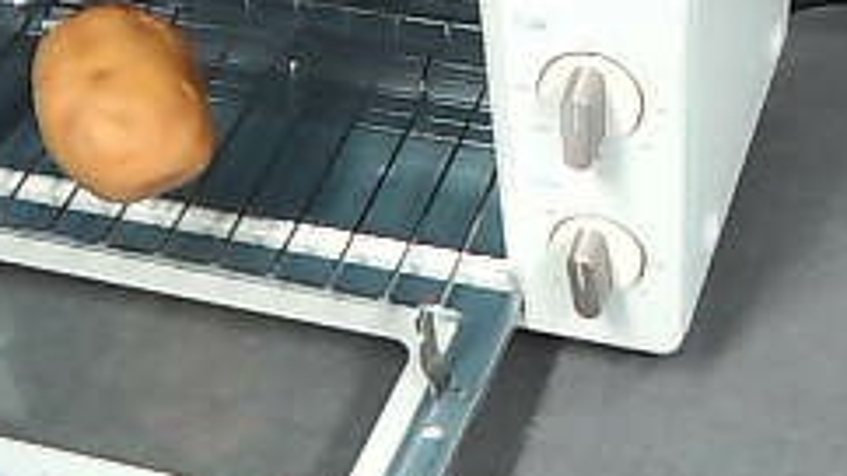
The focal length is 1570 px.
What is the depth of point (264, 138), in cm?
68.9
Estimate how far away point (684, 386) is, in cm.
65.1
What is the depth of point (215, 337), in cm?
67.6
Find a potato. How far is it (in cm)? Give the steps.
Position in the image: (124, 120)
Edge pixels: (89, 7), (151, 193)
Size in the image = sqrt((151 - 89)^2 + (193 - 7)^2) = 196 px
Actual size ≈ 7.1 cm
Distance = focal length * actual size / size in the image = 1570 * 7.1 / 196 = 56.9 cm
